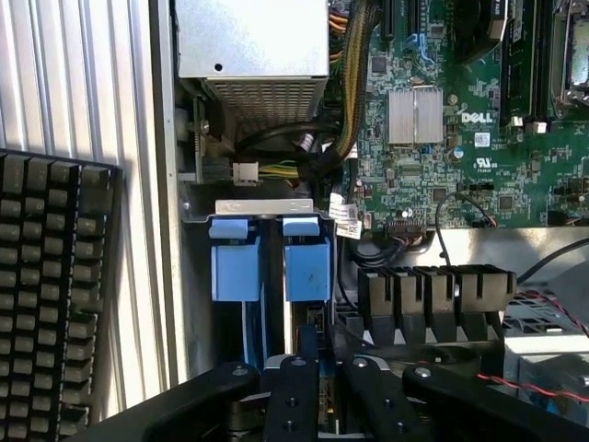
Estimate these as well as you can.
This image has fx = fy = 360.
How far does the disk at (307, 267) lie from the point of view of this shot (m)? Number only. 0.169
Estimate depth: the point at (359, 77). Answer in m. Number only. 0.217
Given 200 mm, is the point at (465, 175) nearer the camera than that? nope
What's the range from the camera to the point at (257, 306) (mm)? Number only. 205
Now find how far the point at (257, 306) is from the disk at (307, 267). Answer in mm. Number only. 53
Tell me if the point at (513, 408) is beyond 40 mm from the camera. yep
